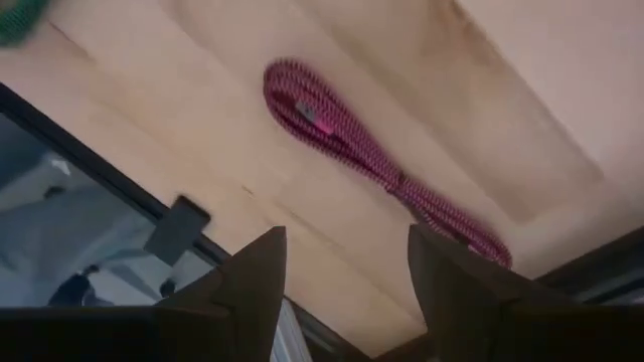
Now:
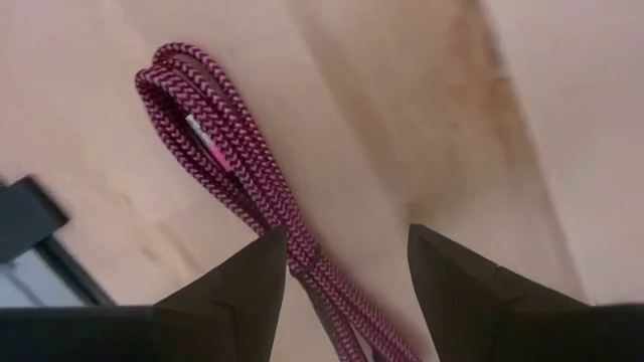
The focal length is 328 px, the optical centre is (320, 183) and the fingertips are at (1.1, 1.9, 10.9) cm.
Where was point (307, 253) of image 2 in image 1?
[395, 177]
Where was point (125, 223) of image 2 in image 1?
[247, 208]
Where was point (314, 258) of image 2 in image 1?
[401, 179]
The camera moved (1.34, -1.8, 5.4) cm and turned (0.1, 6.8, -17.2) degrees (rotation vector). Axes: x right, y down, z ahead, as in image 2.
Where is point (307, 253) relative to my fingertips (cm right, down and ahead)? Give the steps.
Same point in image 1: (395, 177)
Lens distortion: small
Corrected for the turn = (395, 177) rotated by (-0.1, -6.8, 17.2) degrees = (354, 194)
Disparity in y = 194 - 253 = -59 px
Pixels from centre = 194 - 183 = 11 px
Depth = (focal length × move down - pixels from centre × move ahead) / disparity = (328 × (-1.8) - 11 × 5.4) / (-59) = (-590.4 - 59.4) / (-59) = -649.8 / (-59) = 11.0 cm
Right of the camera = (x - centre x) × depth / focal length = (307 - 320) × 11.0 / 328 = -0.4 cm
Down from the camera = (y - centre y) × depth / focal length = (253 - 183) × 11.0 / 328 = 2.3 cm
From the fingertips = (right, down, depth) - fingertips = (-0.4, 2.3, 11.0) - (1.1, 1.9, 10.9) = (-1.5, 0.4, 0.1) cm
Between the fingers? yes
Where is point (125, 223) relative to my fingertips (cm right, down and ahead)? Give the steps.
Same point in image 1: (247, 208)
Lens distortion: small
Corrected for the turn = (247, 208) rotated by (-0.1, -6.8, 17.2) degrees = (201, 180)
Disparity in x = 201 - 125 = 76 px
Pixels from centre = 201 - 320 = -119 px
Depth = (focal length × move right - pixels from centre × move ahead) / disparity = (328 × 1.34 - (-119) × 5.4) / 76 = (439.52 - (-642.6)) / 76 = 1082.12 / 76 = 14.2 cm
Right of the camera = (x - centre x) × depth / focal length = (125 - 320) × 14.2 / 328 = -8.4 cm
Down from the camera = (y - centre y) × depth / focal length = (223 - 183) × 14.2 / 328 = 1.7 cm
From the fingertips = (right, down, depth) - fingertips = (-8.4, 1.7, 14.2) - (1.1, 1.9, 10.9) = (-9.5, -0.2, 3.3) cm
Between the fingers? no
